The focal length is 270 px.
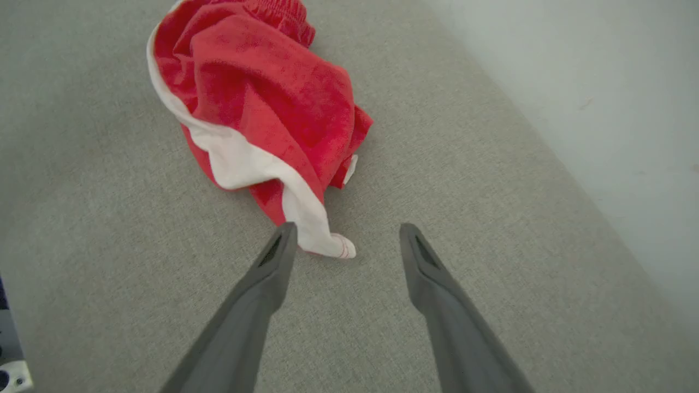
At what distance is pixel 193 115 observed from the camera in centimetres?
19.0

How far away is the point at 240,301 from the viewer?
0.069m

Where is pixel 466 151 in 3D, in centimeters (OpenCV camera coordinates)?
(11.3, -4.1, 25.7)

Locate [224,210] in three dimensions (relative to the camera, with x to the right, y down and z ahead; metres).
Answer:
(-0.092, 0.012, 0.201)

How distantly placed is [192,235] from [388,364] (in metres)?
0.165

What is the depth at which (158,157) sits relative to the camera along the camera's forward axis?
20.9 cm

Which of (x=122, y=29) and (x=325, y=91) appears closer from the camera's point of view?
(x=325, y=91)

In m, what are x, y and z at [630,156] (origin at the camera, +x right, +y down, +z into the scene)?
(0.333, -0.045, 0.302)

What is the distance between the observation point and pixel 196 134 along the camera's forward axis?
0.631ft

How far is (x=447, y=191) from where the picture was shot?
0.236 meters

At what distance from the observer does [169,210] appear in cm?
19.8

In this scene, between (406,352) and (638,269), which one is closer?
(406,352)

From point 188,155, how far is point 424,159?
198mm

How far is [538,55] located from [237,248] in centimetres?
42.0

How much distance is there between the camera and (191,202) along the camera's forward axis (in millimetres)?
201

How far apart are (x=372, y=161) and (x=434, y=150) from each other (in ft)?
0.207

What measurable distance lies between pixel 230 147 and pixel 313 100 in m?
0.066

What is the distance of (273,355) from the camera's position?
17.6cm

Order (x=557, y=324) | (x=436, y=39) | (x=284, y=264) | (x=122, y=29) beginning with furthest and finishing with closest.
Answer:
(x=436, y=39) → (x=122, y=29) → (x=557, y=324) → (x=284, y=264)

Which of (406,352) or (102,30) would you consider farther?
(102,30)

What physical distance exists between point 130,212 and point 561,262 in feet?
1.168

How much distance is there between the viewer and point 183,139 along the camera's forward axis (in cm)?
21.5

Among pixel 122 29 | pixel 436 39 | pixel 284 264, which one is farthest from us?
pixel 436 39
